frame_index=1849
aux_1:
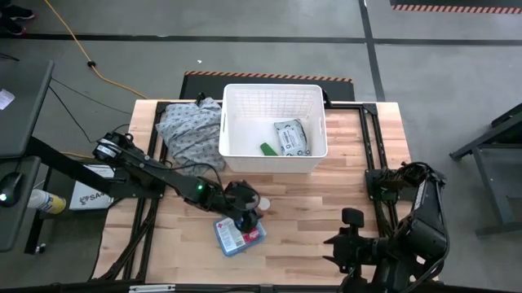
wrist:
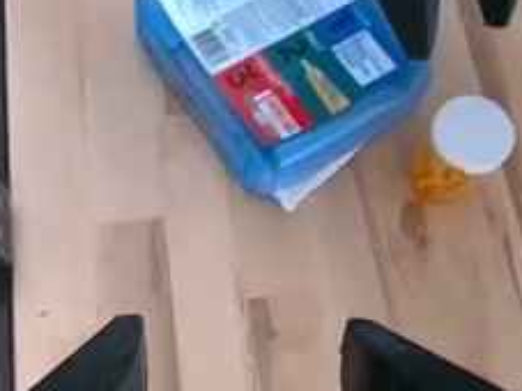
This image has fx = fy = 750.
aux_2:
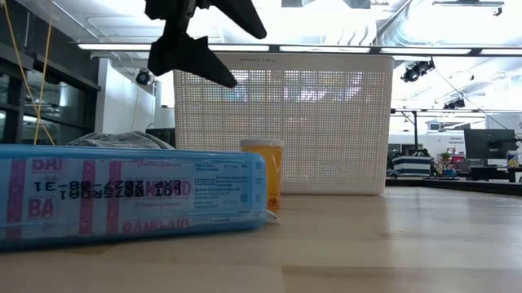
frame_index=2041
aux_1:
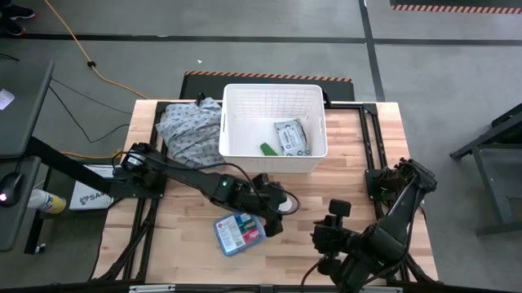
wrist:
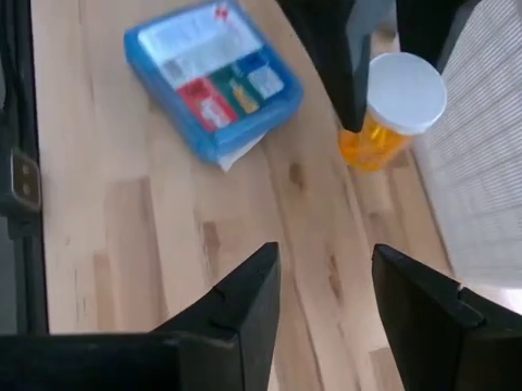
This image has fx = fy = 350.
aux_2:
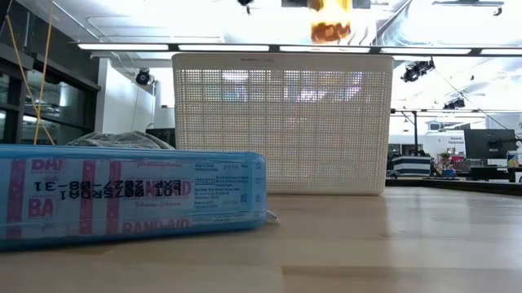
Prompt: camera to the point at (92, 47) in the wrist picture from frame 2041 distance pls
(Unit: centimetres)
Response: 40.1

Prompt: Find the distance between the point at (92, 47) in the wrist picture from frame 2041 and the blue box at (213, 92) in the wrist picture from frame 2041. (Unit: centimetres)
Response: 15.1

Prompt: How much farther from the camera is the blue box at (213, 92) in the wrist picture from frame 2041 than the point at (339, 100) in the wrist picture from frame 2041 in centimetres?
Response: 19.1

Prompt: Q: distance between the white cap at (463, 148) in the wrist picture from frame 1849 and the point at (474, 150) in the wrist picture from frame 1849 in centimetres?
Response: 0.6

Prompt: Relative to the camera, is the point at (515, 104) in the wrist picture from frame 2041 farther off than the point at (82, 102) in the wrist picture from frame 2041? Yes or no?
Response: No

